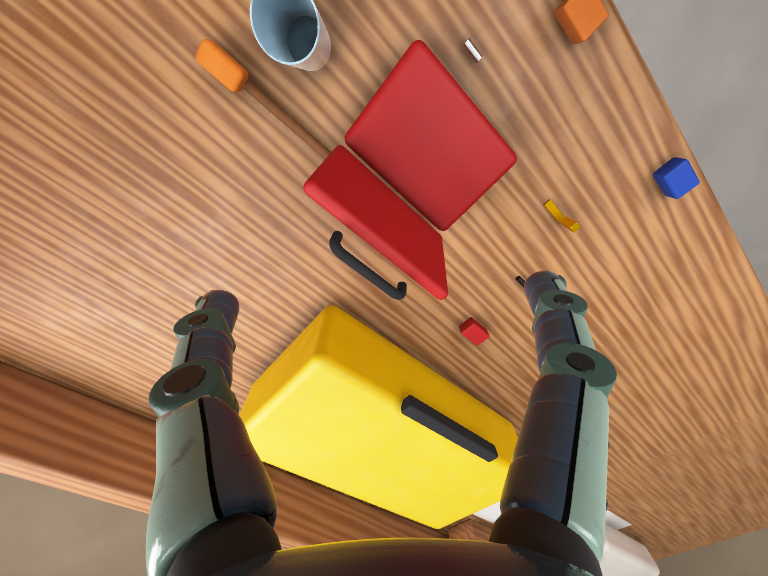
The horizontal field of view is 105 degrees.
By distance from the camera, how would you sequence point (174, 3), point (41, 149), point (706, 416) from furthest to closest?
1. point (706, 416)
2. point (41, 149)
3. point (174, 3)

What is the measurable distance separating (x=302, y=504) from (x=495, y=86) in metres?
1.23

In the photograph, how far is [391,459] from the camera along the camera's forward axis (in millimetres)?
661

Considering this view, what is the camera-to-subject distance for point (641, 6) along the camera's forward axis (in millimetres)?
1056

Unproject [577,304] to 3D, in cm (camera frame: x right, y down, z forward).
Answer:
(4.7, 0.4, 7.3)

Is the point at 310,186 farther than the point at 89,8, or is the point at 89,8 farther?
the point at 89,8

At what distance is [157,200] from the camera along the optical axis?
53.4cm

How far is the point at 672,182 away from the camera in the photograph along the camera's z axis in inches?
19.87

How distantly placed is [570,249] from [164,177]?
0.77 meters

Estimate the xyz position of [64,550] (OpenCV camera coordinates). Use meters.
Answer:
(-1.221, 1.003, 1.135)

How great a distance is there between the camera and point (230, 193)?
0.53 m

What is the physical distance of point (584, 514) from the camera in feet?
0.12

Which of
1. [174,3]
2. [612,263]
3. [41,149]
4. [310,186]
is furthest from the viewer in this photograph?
[612,263]

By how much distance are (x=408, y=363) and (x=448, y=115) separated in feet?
1.64

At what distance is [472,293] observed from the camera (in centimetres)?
65.0

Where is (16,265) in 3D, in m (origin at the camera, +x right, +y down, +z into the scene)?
(-0.736, -0.045, 0.595)

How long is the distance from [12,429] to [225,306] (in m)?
1.02

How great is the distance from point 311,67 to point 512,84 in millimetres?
299

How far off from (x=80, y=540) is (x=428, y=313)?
1683 millimetres

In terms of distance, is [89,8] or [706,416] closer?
[89,8]

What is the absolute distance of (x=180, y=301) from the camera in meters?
0.65

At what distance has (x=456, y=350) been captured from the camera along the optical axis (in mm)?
737

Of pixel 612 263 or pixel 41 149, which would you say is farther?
pixel 612 263
